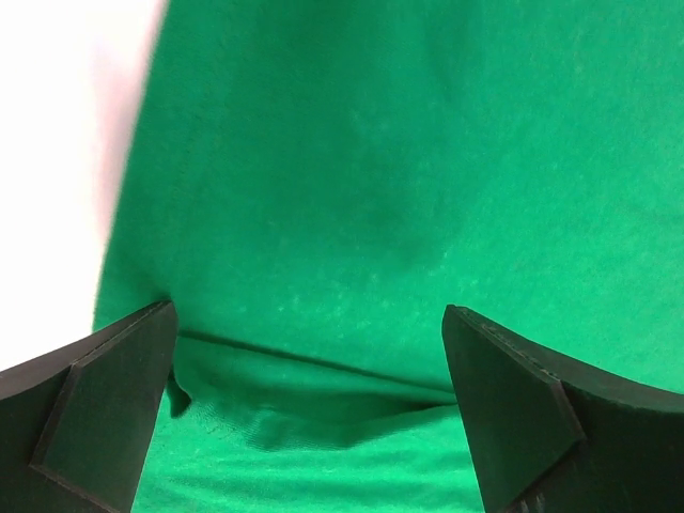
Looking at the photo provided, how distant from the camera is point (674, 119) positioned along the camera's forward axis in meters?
0.156

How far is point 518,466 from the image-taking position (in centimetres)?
9.8

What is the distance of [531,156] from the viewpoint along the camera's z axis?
0.492 feet

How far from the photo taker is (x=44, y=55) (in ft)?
0.325

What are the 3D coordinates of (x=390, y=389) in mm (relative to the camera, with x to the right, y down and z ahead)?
(21, 58, 203)

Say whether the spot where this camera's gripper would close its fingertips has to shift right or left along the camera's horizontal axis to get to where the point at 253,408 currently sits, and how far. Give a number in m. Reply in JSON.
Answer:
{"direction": "left", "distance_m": 0.022}

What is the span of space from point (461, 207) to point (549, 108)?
3.9cm

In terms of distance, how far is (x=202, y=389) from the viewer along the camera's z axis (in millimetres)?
160

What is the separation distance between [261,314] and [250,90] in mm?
78

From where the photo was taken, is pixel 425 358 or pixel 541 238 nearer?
pixel 541 238

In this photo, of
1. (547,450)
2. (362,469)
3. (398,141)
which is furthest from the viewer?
(362,469)

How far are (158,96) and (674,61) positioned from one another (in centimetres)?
14.9

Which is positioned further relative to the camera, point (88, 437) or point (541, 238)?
point (541, 238)

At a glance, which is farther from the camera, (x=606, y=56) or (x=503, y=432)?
(x=606, y=56)

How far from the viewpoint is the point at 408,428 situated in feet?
0.661

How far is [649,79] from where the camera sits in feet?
0.473

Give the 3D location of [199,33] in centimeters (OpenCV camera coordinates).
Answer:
(-3.3, -5.1, 10.4)

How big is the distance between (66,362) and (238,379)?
3.30 inches

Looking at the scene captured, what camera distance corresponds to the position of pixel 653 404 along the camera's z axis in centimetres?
7.0

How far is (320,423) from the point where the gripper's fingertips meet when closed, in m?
0.057

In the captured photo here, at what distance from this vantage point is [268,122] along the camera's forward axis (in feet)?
0.397

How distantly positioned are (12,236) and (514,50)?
0.484 feet

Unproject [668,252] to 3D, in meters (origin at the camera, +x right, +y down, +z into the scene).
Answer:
(0.137, -0.002, 0.200)

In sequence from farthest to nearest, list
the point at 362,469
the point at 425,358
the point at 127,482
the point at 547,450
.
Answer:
the point at 362,469, the point at 425,358, the point at 127,482, the point at 547,450

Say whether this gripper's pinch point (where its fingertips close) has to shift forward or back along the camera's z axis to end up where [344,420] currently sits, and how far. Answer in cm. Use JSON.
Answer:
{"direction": "forward", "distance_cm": 3.9}

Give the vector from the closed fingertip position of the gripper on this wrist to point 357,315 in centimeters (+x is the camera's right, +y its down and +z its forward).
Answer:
(1.7, 0.4, 2.6)

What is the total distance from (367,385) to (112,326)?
0.113m
